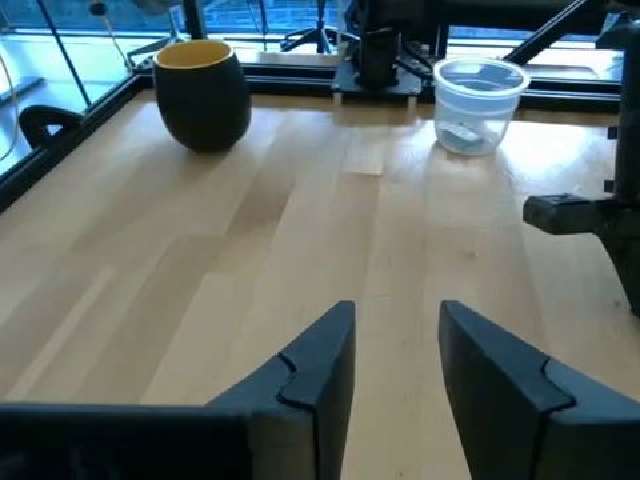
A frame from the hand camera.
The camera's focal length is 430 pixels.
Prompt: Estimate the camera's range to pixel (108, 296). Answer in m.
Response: 0.368

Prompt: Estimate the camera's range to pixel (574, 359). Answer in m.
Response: 0.302

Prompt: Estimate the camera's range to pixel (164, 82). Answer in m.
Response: 0.469

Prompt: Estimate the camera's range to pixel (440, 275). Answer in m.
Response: 0.369

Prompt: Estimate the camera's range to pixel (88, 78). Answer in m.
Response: 2.845

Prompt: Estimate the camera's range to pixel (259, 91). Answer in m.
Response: 0.652

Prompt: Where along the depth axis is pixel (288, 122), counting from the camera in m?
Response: 0.588

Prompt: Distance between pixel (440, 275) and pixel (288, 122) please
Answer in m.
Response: 0.324

